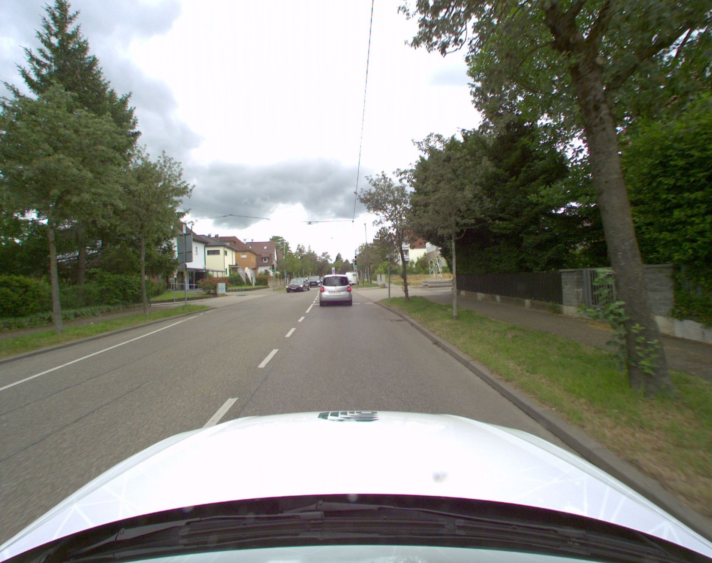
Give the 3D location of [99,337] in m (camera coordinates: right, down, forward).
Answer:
(-7.61, 1.63, 10.50)

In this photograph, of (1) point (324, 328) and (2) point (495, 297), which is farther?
(2) point (495, 297)

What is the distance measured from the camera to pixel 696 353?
215 inches

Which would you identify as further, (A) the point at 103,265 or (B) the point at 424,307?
(A) the point at 103,265

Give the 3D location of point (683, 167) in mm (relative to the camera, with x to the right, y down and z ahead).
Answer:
(5235, -1813, 5979)

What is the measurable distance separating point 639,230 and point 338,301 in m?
13.0

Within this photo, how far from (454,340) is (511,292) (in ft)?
22.4

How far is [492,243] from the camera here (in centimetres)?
1561

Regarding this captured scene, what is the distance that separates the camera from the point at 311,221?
30.6 meters

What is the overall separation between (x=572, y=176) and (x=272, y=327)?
9.30m

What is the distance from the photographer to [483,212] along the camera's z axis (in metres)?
12.3

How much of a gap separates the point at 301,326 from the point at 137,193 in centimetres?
928

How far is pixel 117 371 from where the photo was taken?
603cm

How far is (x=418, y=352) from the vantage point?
7.13 m

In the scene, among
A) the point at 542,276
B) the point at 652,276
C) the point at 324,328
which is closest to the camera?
the point at 652,276

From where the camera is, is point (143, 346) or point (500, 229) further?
point (500, 229)

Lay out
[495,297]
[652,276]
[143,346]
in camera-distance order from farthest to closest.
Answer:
[495,297] → [143,346] → [652,276]

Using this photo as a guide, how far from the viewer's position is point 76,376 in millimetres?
5845

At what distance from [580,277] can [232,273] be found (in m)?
58.9

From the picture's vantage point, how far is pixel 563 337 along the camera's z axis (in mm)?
6661

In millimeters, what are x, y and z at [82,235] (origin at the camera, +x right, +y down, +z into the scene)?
(-13322, -2221, 17127)

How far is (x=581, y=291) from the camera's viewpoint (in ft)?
30.8

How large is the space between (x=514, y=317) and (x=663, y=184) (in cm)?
472
